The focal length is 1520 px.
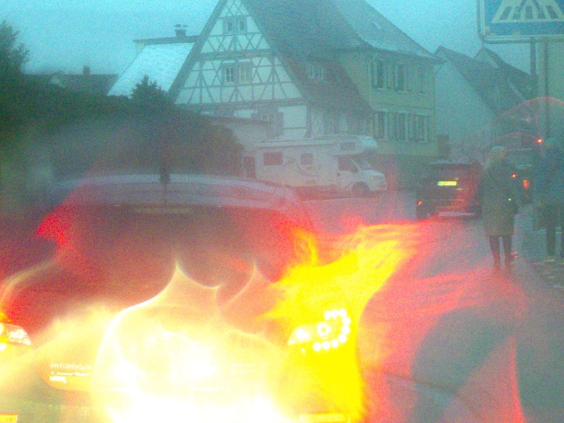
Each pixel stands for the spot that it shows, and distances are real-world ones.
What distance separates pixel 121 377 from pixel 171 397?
0.20 m

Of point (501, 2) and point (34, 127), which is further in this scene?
point (34, 127)

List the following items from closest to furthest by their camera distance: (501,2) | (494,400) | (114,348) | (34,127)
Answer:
(114,348) < (494,400) < (501,2) < (34,127)

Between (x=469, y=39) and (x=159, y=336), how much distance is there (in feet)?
24.1

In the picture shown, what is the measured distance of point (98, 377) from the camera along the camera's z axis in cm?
552

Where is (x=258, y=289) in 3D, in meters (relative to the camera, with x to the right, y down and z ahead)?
(-0.09, 0.28, 5.57)

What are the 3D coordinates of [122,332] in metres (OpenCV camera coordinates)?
(-0.58, 0.44, 5.53)

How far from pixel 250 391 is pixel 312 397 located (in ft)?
0.74

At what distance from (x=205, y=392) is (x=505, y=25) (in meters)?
7.43

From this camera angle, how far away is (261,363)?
5546 millimetres

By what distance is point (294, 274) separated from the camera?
5.63m

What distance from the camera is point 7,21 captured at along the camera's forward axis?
31.1 m

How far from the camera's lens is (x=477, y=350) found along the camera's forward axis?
40.2 ft

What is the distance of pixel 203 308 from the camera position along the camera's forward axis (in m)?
5.56

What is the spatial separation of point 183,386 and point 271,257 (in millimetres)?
580

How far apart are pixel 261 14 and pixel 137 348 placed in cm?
7226

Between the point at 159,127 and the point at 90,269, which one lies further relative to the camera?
the point at 159,127

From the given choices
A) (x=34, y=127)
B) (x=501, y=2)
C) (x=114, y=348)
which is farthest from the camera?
(x=34, y=127)

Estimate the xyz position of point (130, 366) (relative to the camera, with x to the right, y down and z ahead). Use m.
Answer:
(-0.55, 0.56, 5.52)

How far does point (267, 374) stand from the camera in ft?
18.2

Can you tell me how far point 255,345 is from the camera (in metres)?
5.57

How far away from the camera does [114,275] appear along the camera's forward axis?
552 centimetres

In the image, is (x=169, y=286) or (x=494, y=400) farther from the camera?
(x=494, y=400)
